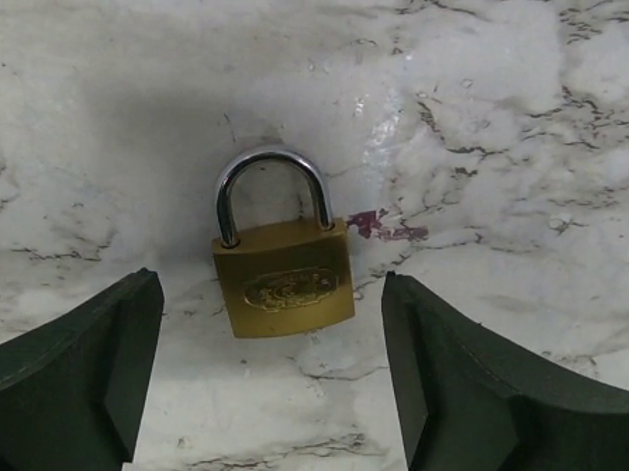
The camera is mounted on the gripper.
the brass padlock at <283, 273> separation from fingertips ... 0.005 m
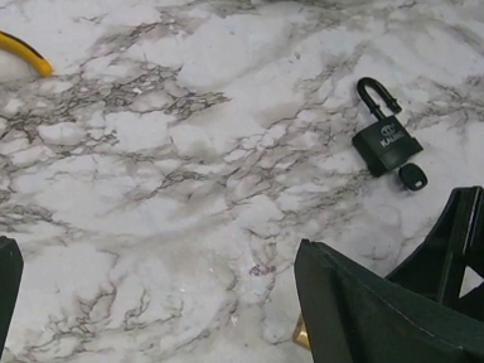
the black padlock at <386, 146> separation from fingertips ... 0.397 m
